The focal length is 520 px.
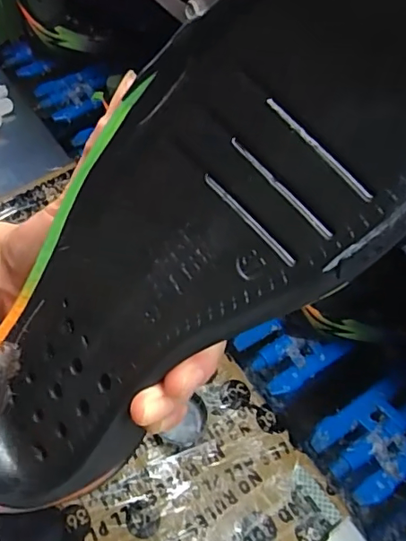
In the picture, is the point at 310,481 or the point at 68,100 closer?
the point at 310,481

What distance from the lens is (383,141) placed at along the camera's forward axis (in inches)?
6.15

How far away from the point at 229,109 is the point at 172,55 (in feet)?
0.090

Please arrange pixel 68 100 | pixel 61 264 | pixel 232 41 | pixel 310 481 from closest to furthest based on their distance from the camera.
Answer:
pixel 232 41 → pixel 61 264 → pixel 310 481 → pixel 68 100

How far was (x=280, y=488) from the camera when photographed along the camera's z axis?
1.776 ft

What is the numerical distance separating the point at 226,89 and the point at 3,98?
2.368 feet

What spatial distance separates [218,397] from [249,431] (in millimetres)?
47

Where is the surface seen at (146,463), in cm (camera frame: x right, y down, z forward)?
(-6.1, 19.9, 53.6)

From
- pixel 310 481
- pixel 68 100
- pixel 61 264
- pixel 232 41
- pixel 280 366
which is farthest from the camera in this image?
pixel 68 100

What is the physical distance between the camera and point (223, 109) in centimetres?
18.5

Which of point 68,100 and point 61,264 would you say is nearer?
point 61,264

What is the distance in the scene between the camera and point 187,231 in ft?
0.644

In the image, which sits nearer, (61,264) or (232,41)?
(232,41)

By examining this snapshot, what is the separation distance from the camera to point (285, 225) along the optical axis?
17.7cm

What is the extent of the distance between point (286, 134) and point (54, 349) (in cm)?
13.5

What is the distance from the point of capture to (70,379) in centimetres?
22.4

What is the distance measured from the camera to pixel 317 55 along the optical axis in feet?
0.538

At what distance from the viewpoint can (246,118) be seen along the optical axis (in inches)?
7.18

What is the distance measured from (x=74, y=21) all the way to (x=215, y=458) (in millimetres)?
716

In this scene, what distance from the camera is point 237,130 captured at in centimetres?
18.5

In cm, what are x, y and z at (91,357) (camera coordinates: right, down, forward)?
(-4.8, 3.7, 21.7)

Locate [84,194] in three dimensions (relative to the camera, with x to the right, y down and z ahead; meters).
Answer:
(-0.050, -0.032, 0.210)

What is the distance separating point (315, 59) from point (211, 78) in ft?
0.119
